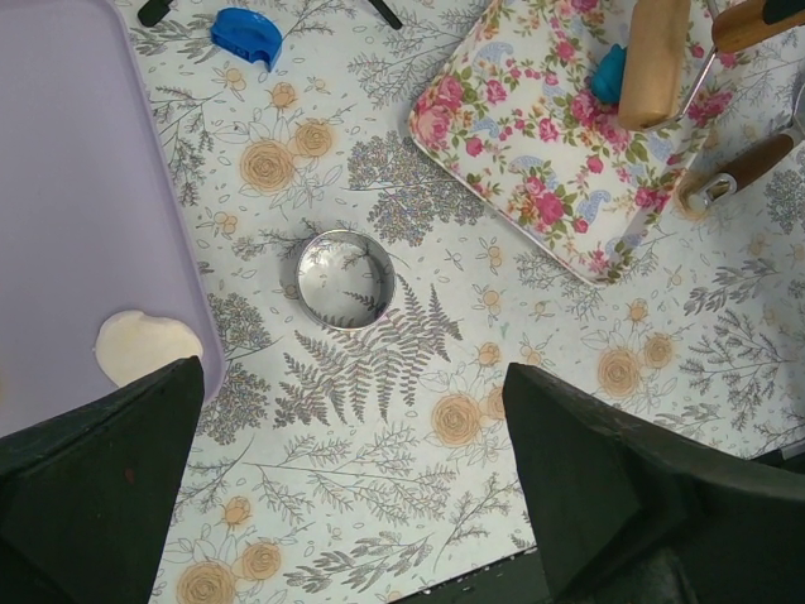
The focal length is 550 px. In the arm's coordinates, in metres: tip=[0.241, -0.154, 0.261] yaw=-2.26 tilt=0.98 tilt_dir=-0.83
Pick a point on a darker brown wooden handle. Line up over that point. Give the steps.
Darker brown wooden handle: pixel (741, 30)
Where the gripper would land: (284, 367)
Error right in the picture: about 0.282 m
Error up in the picture: about 0.216 m
Picture right, in the arm's axes = (cos(yaw), sin(yaw)) = (cos(-2.26), sin(-2.26)) = (-0.636, -0.772)
Picture up, in the arm's axes = (-sin(yaw), cos(yaw)) = (0.772, -0.636)
Move = error right * picture right + error up * picture up = 0.282 * (-0.636, -0.772) + 0.216 * (0.772, -0.636) = (-0.013, -0.355) m
Goal = tip + move = (0.241, -0.154) + (-0.013, -0.355) = (0.228, -0.509) m
Distance to move = sqrt((-0.013)^2 + (-0.355)^2) = 0.355 m
Lined up to begin with (within 0.02 m)? 0.355 >= 0.02, so no
